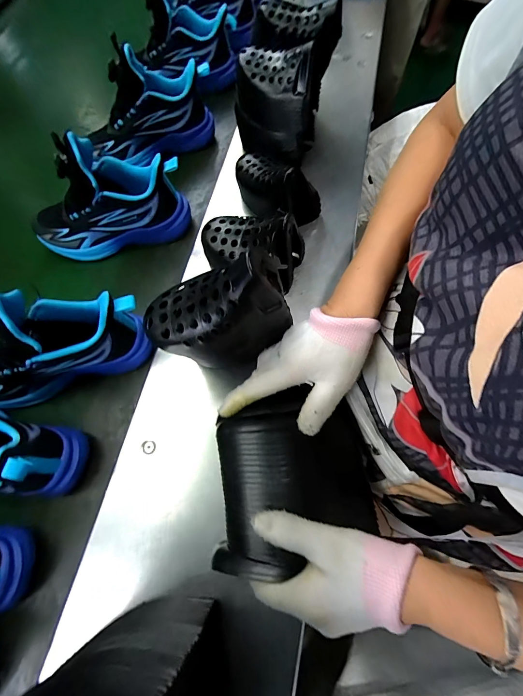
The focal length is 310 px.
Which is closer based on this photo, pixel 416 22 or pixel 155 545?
pixel 155 545

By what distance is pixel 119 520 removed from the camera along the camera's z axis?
0.35 m

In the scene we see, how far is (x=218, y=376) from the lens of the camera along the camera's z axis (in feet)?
1.27

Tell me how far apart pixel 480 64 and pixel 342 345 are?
24.1 cm

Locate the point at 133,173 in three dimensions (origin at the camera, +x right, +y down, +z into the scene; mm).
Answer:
(-192, -262, 460)

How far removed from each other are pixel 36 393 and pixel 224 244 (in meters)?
0.32

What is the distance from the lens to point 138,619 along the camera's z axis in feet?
0.91

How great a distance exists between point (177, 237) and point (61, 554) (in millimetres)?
457

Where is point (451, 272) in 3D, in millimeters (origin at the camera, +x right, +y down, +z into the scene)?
(112, -45, 182)

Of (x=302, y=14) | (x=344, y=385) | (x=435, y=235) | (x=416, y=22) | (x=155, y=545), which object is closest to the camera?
(x=435, y=235)

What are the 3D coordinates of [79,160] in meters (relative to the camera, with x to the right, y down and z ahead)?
(-0.229, -0.236, 0.387)

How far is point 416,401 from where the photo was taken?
25.1 cm

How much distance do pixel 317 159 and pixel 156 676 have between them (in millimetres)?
648

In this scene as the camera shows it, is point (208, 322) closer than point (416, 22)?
Yes

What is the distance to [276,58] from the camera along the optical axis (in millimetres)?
436

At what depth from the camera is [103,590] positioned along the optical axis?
1.063ft

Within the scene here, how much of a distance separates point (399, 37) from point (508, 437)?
1569mm

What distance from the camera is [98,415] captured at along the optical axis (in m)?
0.41

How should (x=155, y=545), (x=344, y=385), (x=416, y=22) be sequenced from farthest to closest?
(x=416, y=22) > (x=155, y=545) > (x=344, y=385)

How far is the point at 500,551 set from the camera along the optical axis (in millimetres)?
305

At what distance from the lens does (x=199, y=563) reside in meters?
0.32

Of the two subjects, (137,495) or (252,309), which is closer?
(252,309)

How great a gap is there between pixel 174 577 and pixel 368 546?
20.9 cm
